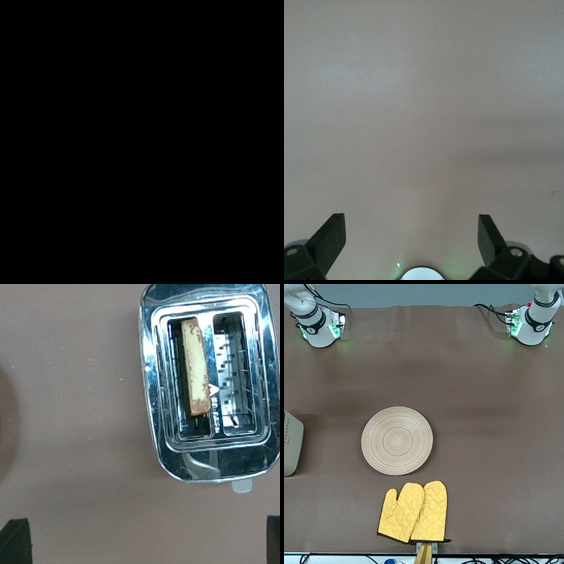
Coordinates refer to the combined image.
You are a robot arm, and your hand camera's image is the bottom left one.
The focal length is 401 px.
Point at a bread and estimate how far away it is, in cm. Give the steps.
Pixel: (194, 364)
Edge pixels: (190, 319), (201, 414)
Size in pixels = sqrt((201 - 190)^2 + (414 - 319)^2) = 96 px
Physical size ≈ 10.8 cm
Distance from the camera = focal length * physical size / size in pixels = 401 * 10.8 / 96 = 45.1 cm
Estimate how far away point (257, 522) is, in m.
0.64
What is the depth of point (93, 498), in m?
0.66
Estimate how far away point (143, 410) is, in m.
0.64
